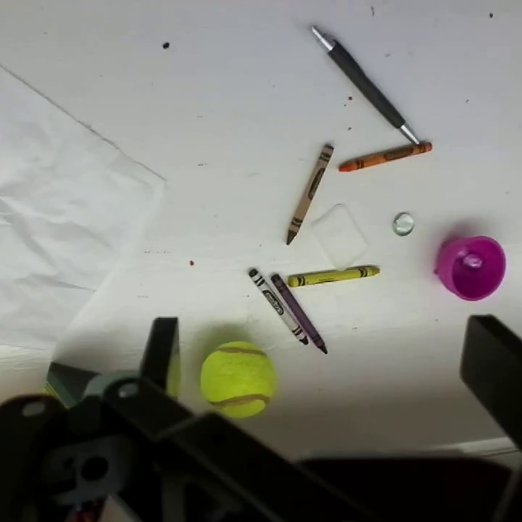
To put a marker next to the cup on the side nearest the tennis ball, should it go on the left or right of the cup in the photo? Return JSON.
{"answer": "left"}

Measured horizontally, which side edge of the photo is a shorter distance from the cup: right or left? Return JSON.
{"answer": "right"}

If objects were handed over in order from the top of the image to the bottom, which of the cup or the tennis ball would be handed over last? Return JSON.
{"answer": "the tennis ball"}

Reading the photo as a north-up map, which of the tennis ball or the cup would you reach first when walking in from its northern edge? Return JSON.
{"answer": "the cup"}

